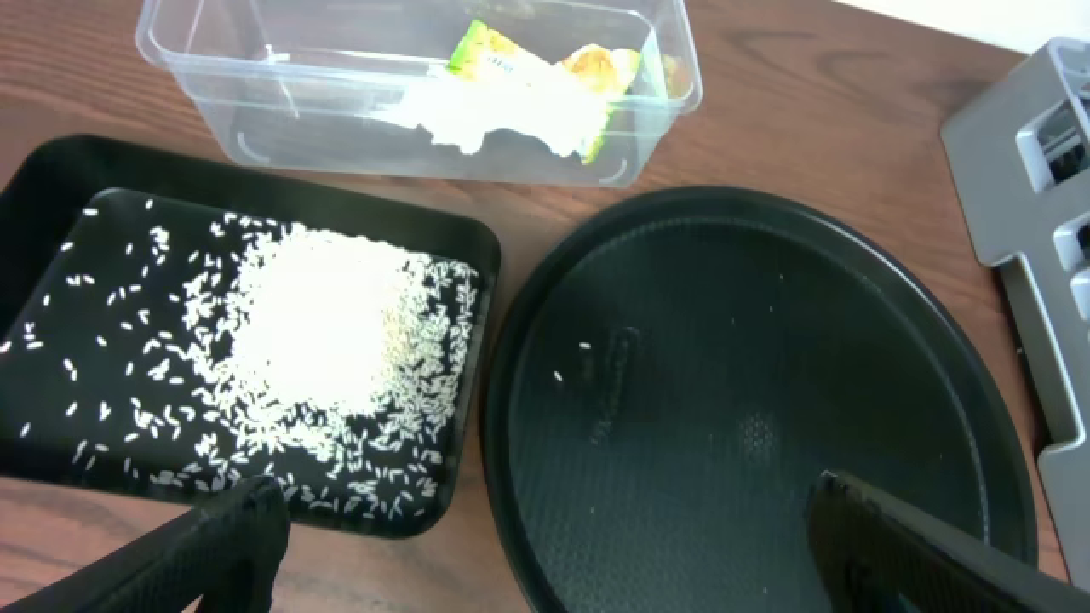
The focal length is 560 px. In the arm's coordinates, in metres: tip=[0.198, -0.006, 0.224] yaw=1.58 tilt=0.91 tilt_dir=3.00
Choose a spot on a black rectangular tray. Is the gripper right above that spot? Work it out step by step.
Black rectangular tray: at (86, 171)
Going straight down, the gripper lands at: (459, 546)
Error right in the image ≈ -0.247 m
Error up in the image ≈ 0.206 m
Image right, in the arm's axes = (cos(yaw), sin(yaw)) = (cos(1.58), sin(1.58)) = (-0.009, 1.000)
Image up, in the arm's axes = (-sin(yaw), cos(yaw)) = (-1.000, -0.009)
Move = error right · image right + error up · image up = -0.247 · (-0.009, 1.000) + 0.206 · (-1.000, -0.009) = (-0.204, -0.249) m
New position = tip + move = (0.198, -0.006) + (-0.204, -0.249) = (-0.006, -0.255) m
Length of the move = √((-0.204)² + (-0.249)²) = 0.322 m
Lined up (within 0.02 m)? 0.322 ≥ 0.02, so no
